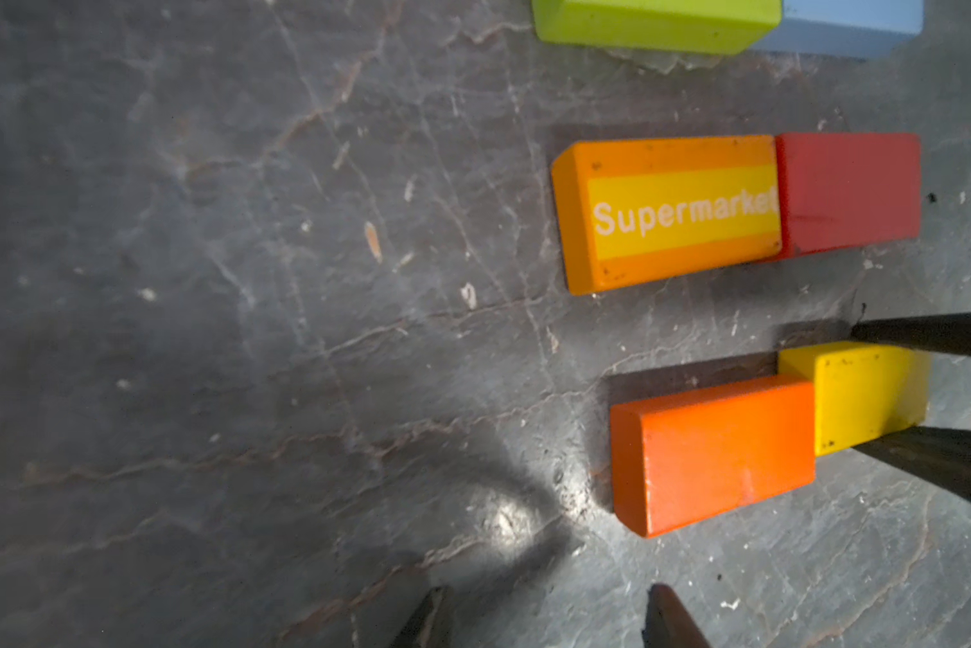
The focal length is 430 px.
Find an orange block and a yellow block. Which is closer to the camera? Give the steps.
Orange block: pixel (709, 448), depth ≈ 10.8 cm
Yellow block: pixel (872, 381), depth ≈ 13.4 cm
Compare the depths: 10.8 < 13.4
Answer: orange block
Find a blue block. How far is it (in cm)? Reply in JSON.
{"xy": [838, 27], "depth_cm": 11.6}
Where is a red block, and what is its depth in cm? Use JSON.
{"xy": [851, 178], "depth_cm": 12.1}
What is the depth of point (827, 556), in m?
0.157
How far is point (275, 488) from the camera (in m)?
0.084
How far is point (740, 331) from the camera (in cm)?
12.9
